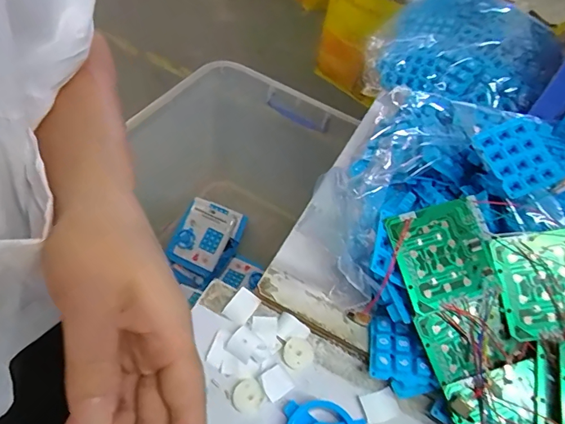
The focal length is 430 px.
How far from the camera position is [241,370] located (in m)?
0.31

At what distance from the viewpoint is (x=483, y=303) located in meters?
0.30

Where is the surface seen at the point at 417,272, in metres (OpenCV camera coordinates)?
(0.096, 0.043, 0.303)

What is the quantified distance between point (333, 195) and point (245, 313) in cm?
14.7

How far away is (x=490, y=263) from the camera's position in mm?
311

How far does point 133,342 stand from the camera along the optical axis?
0.692 feet

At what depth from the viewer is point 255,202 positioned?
4.265 feet

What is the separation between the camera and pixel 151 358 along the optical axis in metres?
0.21

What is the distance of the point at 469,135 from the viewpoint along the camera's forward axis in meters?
0.38

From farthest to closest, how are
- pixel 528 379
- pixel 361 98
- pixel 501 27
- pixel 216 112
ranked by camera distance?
pixel 361 98
pixel 216 112
pixel 501 27
pixel 528 379

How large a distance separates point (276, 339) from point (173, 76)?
57.23 inches

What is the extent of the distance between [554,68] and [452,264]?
0.39 m

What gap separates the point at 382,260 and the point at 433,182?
0.14 meters

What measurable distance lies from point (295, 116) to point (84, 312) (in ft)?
3.07

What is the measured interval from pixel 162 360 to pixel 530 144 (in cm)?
32.2

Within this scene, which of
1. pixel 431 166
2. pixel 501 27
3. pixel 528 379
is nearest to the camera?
pixel 528 379

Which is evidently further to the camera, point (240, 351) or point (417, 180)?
point (417, 180)

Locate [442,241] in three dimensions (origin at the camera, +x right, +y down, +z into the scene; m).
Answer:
(0.117, 0.022, 0.312)

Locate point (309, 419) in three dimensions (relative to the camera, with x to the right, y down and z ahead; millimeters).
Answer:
(18, 142, 291)

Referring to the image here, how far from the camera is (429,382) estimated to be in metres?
0.31

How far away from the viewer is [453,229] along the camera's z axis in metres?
0.32

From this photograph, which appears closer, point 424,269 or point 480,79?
point 424,269

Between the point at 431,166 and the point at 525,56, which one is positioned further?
the point at 525,56
